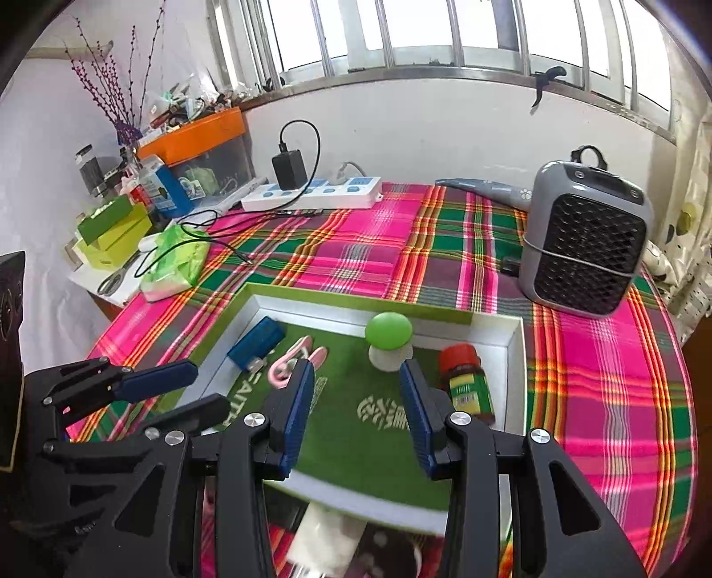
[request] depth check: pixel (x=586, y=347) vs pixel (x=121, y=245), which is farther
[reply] Pixel (x=121, y=245).
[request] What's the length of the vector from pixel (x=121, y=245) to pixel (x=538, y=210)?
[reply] 714 mm.
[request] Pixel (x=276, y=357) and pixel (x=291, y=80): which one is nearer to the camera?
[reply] Pixel (x=276, y=357).
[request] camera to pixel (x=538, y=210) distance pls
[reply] 169 mm.
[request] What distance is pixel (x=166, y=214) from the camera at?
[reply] 567 mm.
